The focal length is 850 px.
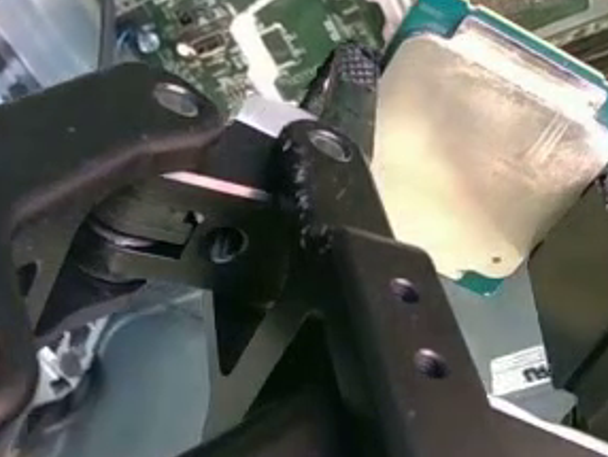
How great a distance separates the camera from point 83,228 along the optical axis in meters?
0.101

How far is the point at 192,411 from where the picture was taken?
0.334 m

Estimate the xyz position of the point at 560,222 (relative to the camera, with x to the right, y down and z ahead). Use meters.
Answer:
(0.046, -0.001, 0.149)

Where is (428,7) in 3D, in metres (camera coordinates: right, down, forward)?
(0.020, -0.035, 0.131)

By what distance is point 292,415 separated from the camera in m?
0.076

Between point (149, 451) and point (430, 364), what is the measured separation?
0.265 m

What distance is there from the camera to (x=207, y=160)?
0.108m

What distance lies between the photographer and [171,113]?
104 mm

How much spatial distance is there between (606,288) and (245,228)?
0.058 metres

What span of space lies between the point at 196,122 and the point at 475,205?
0.205 feet

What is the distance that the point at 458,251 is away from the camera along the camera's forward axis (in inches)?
6.15

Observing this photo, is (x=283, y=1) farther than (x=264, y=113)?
Yes

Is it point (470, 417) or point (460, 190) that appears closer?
point (470, 417)

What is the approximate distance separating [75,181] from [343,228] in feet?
0.092

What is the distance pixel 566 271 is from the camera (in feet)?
0.461

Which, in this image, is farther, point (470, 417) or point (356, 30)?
point (356, 30)

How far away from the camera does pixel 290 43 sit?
0.328 metres

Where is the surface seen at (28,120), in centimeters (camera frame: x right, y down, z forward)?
(-2.8, -1.1, 9.2)

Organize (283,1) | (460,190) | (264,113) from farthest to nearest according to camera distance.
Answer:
(283,1)
(460,190)
(264,113)

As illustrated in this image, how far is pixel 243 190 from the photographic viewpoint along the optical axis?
10.6 cm

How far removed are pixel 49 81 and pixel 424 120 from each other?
10.44 inches

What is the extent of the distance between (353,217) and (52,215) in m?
0.034

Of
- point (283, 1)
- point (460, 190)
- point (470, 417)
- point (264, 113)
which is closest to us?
point (470, 417)
